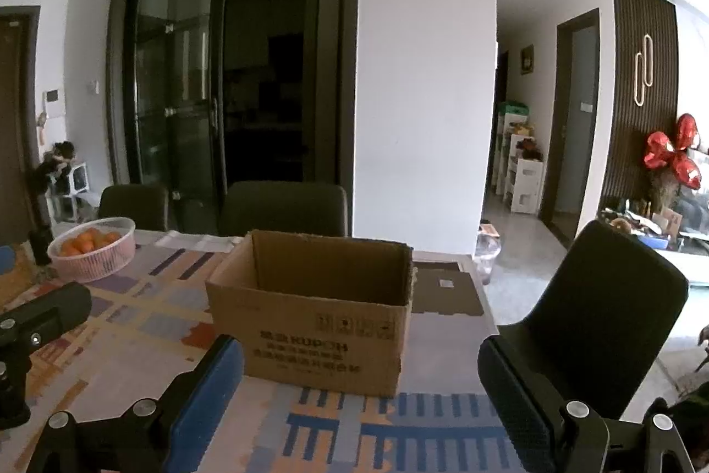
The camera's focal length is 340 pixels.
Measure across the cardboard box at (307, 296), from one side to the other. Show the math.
Actual size ≈ 20.5 cm
Opposite edges: (299, 385), (314, 236)
Size in pixels = sqrt((314 - 299)^2 + (385 - 236)^2) = 150 px
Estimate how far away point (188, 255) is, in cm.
74.3
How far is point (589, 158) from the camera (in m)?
2.208
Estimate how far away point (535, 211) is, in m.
3.379
